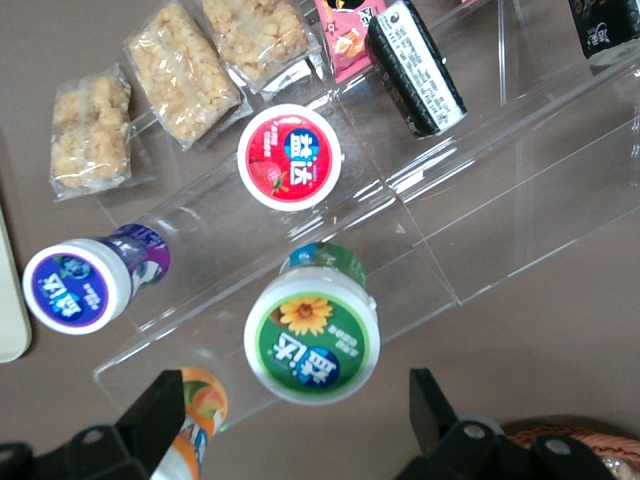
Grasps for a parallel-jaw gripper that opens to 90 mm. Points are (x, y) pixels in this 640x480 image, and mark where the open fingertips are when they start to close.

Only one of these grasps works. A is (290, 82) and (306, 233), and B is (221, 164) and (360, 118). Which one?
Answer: B

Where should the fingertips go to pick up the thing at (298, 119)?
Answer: [[242, 195], [358, 133]]

